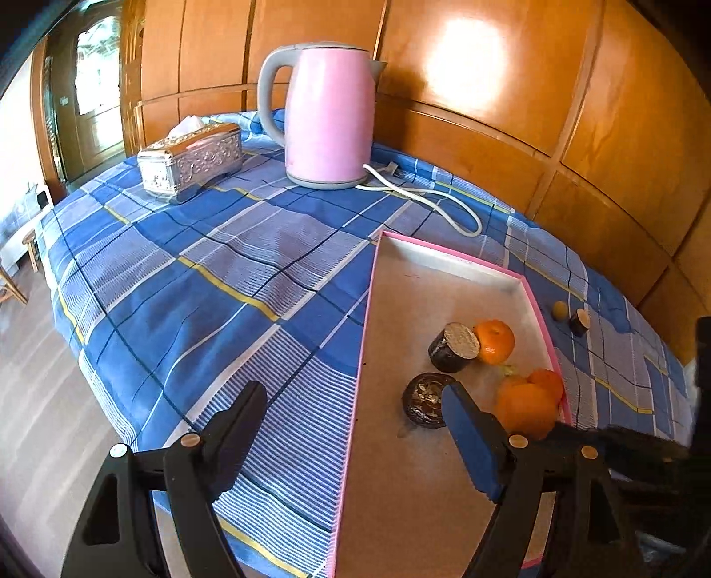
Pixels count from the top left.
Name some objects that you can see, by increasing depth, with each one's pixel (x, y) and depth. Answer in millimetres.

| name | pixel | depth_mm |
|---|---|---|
| small black cork | [421, 398] | 171 |
| orange tangerine | [548, 379] | 184 |
| orange tangerine | [496, 339] | 205 |
| small black cork | [579, 323] | 277 |
| small yellow ball | [560, 309] | 288 |
| silver tissue box | [173, 170] | 306 |
| pink electric kettle | [326, 139] | 346 |

